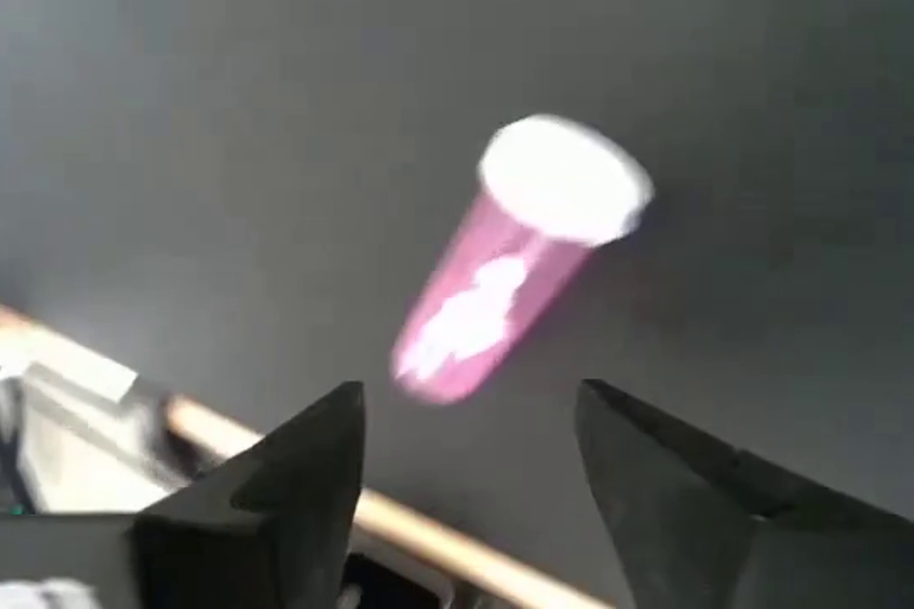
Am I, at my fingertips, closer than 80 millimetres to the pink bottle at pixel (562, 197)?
yes

